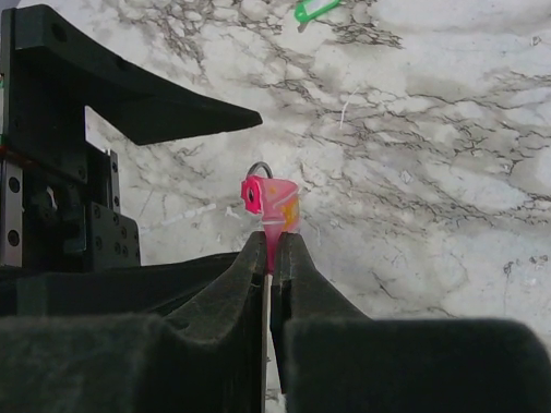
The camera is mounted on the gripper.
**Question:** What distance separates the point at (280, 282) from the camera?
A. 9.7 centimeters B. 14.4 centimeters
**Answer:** A.

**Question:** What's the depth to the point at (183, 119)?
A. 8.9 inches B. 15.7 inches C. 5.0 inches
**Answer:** A.

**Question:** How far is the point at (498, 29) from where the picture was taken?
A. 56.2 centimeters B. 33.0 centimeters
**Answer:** B.

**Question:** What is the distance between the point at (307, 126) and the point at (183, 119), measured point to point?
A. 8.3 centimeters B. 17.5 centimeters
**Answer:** B.

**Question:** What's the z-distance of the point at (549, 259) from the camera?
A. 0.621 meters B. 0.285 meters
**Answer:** B.

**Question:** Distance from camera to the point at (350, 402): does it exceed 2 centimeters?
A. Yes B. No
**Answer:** A.

